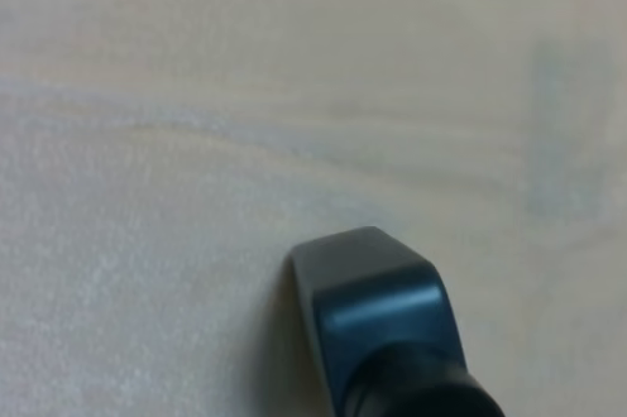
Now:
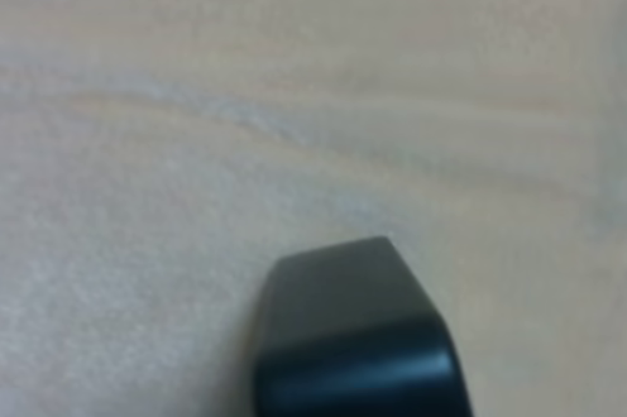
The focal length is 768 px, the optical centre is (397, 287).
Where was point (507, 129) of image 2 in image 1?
[460, 142]
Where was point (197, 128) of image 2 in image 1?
[228, 149]
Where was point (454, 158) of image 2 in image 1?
[422, 165]
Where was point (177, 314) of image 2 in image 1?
[215, 292]
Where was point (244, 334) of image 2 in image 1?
[266, 306]
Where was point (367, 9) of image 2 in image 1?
[353, 56]
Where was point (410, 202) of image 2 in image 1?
[390, 200]
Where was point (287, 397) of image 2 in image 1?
[337, 318]
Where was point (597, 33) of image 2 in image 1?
[523, 69]
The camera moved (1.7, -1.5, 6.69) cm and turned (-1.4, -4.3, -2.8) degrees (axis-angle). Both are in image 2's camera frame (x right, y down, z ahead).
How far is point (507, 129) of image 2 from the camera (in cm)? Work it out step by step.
In image 1: (460, 142)
Lens distortion: small
Corrected for the turn = (460, 142) rotated by (1.4, 4.3, 2.8) degrees = (527, 126)
Shift in x = 527 - 507 = 20 px
Pixels from centre = 527 - 397 = 130 px
Depth = (focal length * move right - pixels from centre * move ahead) / shift = (768 * 1.7 - 130 * 6.69) / 20 = (1305.6 - 869.7) / 20 = 435.9 / 20 = 21.8 cm
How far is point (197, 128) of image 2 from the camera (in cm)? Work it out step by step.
In image 1: (228, 149)
Lens distortion: small
Corrected for the turn = (228, 149) rotated by (1.4, 4.3, 2.8) degrees = (294, 125)
Shift in x = 294 - 197 = 97 px
Pixels from centre = 294 - 397 = -103 px
Depth = (focal length * move right - pixels from centre * move ahead) / shift = (768 * 1.7 - (-103) * 6.69) / 97 = (1305.6 - (-689.07)) / 97 = 1994.67 / 97 = 20.6 cm
